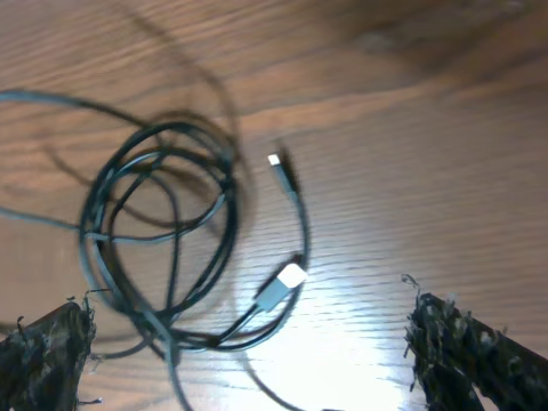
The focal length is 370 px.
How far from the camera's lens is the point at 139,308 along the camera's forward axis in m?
0.28

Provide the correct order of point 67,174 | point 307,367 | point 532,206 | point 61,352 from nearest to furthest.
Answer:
1. point 61,352
2. point 532,206
3. point 307,367
4. point 67,174

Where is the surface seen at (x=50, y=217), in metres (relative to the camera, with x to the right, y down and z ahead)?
(-0.187, 0.010, 0.293)

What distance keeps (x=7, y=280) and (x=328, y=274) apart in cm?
28.3

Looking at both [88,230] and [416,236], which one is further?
[88,230]

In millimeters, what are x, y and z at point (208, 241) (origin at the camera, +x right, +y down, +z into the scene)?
(-48, 26, 265)

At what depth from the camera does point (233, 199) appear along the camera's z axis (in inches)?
10.11

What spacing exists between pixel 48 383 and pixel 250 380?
21.5cm

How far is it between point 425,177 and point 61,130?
26.9 cm

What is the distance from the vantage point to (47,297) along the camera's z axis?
0.30 metres

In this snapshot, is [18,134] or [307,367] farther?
[18,134]

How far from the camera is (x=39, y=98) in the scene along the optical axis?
283 millimetres

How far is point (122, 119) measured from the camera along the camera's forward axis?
0.881 ft

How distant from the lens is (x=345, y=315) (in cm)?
25.0

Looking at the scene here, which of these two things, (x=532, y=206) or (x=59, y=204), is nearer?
(x=532, y=206)

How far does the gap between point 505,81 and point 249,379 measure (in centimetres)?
25.0

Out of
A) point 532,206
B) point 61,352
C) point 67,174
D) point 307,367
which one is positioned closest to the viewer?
point 61,352

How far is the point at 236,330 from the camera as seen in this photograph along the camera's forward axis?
0.27 meters

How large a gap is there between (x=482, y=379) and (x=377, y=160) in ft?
0.57

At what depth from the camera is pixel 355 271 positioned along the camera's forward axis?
0.803 ft

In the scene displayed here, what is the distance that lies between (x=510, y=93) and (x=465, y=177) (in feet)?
0.17

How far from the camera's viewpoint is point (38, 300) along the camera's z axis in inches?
12.05

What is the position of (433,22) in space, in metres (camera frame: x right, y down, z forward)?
(0.091, -0.105, 0.219)
